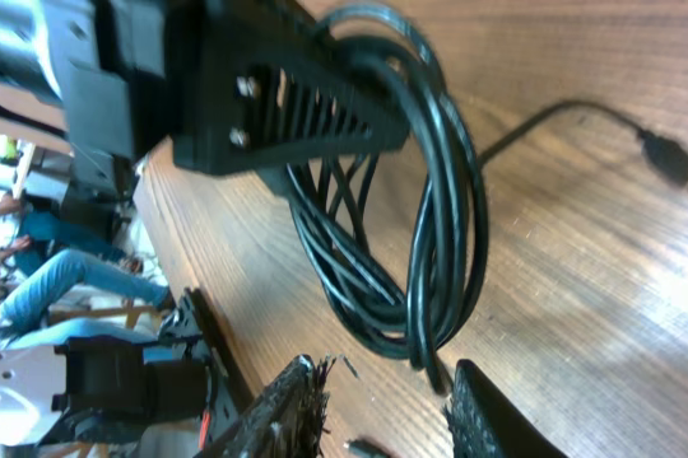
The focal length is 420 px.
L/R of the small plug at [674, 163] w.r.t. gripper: Right
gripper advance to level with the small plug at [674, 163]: 148 millimeters
